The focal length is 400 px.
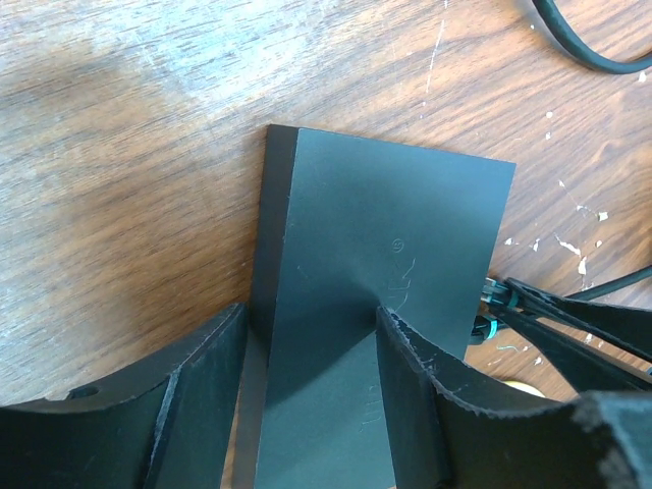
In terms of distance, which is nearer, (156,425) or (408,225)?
(156,425)

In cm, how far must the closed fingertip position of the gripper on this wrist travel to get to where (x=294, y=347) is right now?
1.6

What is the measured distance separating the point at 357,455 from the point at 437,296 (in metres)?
0.077

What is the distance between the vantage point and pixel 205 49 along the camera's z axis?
119mm

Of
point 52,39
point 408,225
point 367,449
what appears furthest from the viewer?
point 367,449

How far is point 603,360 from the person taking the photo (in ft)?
0.499

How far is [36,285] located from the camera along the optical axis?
0.117 metres

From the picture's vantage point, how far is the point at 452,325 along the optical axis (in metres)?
0.175

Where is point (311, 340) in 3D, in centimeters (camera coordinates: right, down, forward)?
(-0.7, 3.3, 14.0)

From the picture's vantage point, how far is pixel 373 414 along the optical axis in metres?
0.167

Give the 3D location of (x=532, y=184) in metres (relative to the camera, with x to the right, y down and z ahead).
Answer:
(0.107, -0.034, 0.211)

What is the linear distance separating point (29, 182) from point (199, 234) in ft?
0.160

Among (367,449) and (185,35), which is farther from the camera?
(367,449)

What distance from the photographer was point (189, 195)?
5.11 inches

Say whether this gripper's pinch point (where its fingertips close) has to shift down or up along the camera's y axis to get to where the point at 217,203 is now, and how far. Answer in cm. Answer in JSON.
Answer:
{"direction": "up", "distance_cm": 3.9}

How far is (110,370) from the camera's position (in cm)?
13.5

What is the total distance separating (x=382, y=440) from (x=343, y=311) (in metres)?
0.074

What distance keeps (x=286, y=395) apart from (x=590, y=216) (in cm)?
22.0

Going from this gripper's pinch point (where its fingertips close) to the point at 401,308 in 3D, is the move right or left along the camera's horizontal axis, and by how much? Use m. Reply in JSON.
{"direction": "right", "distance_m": 0.035}

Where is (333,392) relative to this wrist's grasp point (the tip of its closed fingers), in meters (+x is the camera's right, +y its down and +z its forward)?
(0.009, 0.031, 0.004)

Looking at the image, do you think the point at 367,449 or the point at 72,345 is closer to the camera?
the point at 72,345

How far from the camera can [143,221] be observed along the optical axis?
0.412 ft

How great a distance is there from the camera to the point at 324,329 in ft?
0.462

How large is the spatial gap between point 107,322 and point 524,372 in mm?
254

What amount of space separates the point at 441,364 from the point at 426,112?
11.2 centimetres

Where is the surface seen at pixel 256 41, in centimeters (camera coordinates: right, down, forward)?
(-2.4, -6.5, 12.5)

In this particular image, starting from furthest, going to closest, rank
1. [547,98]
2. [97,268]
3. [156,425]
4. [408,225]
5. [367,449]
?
[547,98], [367,449], [408,225], [97,268], [156,425]
